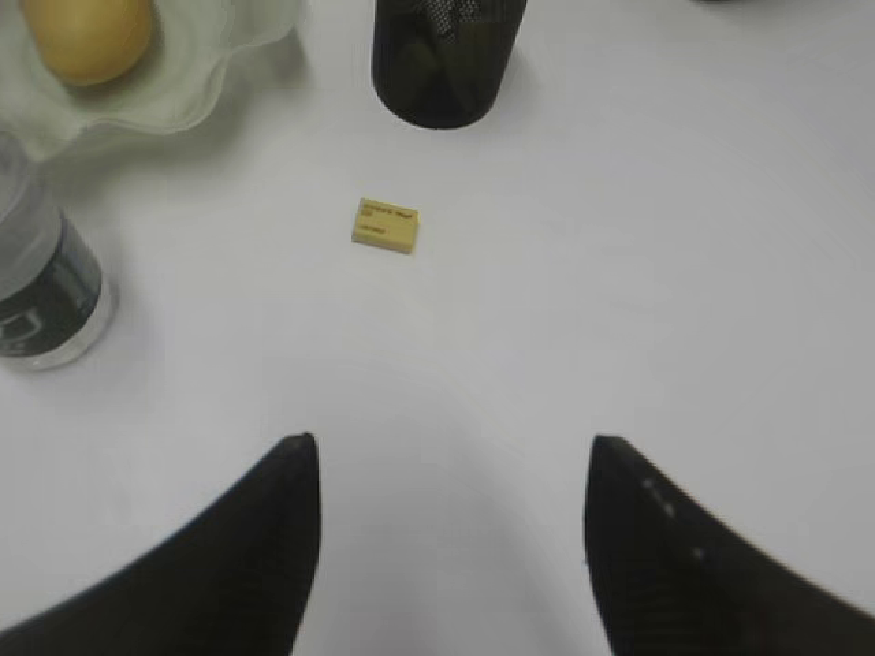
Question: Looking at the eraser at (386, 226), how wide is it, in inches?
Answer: Approximately 1.3 in.

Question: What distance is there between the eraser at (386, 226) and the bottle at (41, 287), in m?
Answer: Approximately 0.155 m.

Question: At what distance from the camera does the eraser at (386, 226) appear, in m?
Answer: Approximately 0.343 m.

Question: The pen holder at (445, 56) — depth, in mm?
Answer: Approximately 339 mm.

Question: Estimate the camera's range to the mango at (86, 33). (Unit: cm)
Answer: Approximately 32.6 cm.

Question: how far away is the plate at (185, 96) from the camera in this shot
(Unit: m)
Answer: Approximately 0.338 m.

